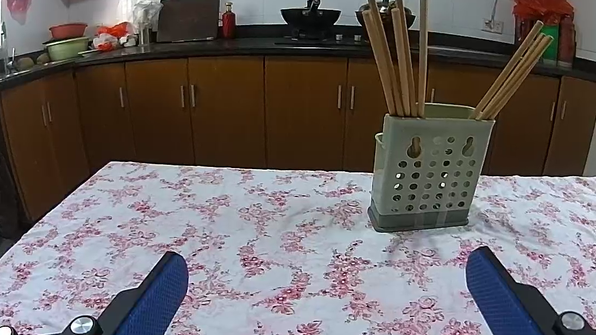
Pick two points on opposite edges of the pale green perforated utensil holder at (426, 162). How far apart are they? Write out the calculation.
Real span ~ 15.6 cm
Opposite edges: (425, 228), (437, 104)
Span in pixels = sqrt((437 - 425)**2 + (228 - 104)**2) = 125 px
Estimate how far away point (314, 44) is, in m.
1.539
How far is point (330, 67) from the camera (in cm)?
149.0
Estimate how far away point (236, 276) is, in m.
0.308
